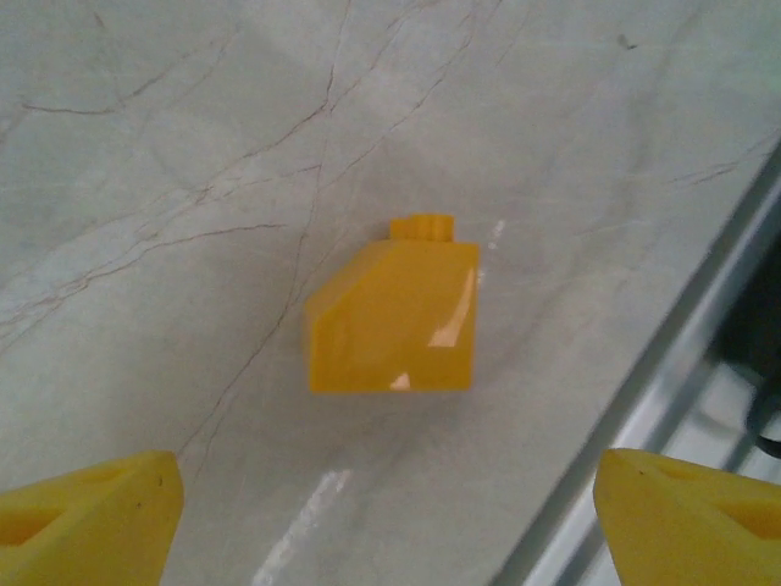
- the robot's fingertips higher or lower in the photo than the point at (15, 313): Lower.
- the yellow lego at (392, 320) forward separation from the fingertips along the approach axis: 1cm.
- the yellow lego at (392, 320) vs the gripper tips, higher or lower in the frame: Higher.
